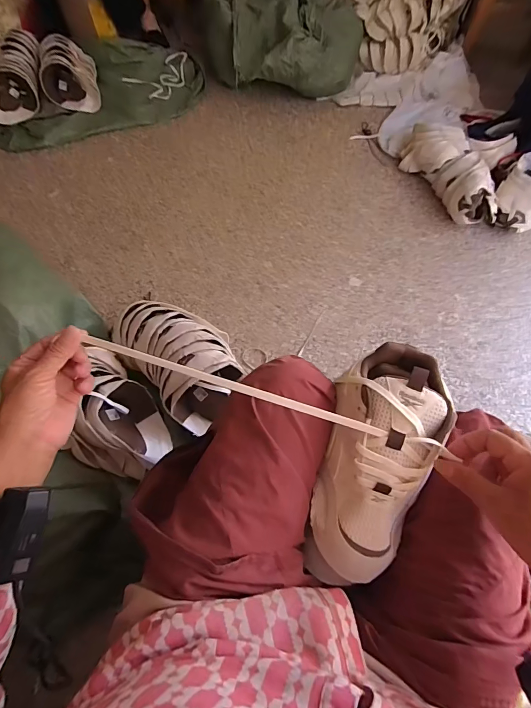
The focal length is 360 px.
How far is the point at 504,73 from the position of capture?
1724 millimetres

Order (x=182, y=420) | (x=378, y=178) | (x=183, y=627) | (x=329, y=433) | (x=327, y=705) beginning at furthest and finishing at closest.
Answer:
(x=378, y=178) → (x=182, y=420) → (x=329, y=433) → (x=183, y=627) → (x=327, y=705)

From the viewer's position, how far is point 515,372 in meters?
0.91

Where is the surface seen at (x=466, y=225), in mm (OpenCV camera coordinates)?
(617, -395, 1114)

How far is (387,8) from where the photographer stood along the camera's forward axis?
4.298 feet

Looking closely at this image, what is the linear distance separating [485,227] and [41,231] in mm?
1321

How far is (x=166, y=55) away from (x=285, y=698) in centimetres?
188.3

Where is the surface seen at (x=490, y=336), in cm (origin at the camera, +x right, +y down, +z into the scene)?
(58.7, -4.7, 94.7)

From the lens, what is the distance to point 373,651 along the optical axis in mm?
326

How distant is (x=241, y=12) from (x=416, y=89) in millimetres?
696

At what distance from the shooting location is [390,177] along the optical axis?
1.21m

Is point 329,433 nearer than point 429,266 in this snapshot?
Yes

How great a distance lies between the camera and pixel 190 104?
1352 mm

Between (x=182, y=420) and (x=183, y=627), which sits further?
(x=182, y=420)

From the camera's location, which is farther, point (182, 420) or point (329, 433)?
point (182, 420)

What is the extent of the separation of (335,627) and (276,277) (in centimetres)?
84.5

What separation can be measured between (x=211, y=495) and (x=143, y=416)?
18.80 inches

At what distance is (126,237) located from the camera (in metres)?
1.06

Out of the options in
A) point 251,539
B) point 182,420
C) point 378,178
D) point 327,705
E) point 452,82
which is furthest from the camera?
point 452,82

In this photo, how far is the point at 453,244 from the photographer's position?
3.575 feet

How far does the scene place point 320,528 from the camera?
1.215 ft

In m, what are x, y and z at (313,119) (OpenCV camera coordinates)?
(0.176, -0.866, 1.337)

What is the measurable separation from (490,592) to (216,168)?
4.193 feet
